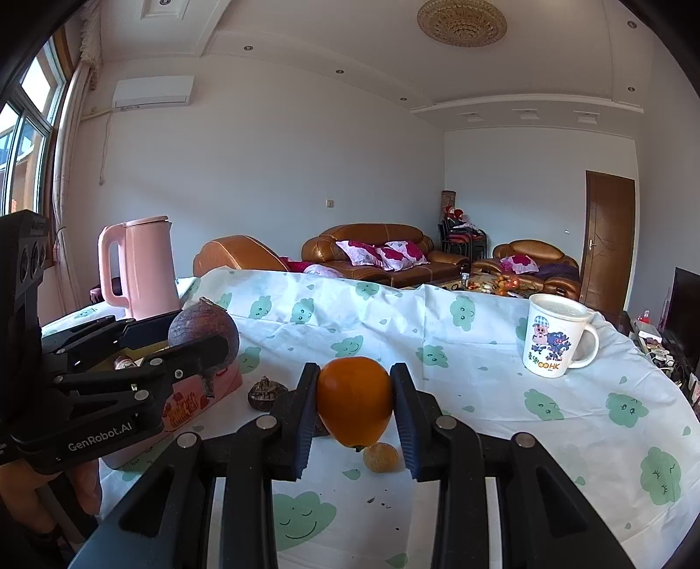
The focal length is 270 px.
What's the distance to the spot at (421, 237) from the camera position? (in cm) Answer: around 374 cm
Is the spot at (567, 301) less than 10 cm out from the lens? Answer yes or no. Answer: no
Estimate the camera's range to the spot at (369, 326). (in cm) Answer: around 45 cm
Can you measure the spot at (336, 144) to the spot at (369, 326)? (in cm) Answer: around 312 cm
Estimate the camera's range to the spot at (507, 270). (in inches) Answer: around 118 in
